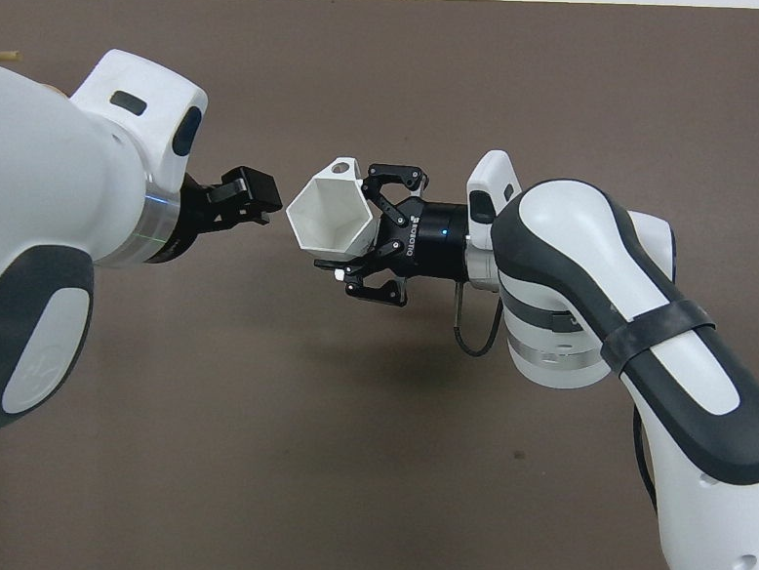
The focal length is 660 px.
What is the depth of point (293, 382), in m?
0.844
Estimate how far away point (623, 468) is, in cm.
83.8
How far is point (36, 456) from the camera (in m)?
0.828
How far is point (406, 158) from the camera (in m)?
0.872
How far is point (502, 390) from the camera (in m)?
0.845
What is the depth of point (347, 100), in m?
0.876
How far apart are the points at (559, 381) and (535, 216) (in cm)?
15.2
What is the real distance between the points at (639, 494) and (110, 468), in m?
0.660
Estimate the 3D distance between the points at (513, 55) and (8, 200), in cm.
74.3
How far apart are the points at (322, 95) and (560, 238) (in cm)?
52.6
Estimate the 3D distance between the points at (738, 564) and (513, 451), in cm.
48.0
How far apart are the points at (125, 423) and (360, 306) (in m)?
0.330
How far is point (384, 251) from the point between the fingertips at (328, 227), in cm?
8.3
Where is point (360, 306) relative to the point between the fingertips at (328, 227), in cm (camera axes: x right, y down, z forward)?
2.7, 8.5, 13.3
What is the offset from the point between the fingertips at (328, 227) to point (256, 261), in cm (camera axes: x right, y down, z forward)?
-10.7, 2.7, 13.5
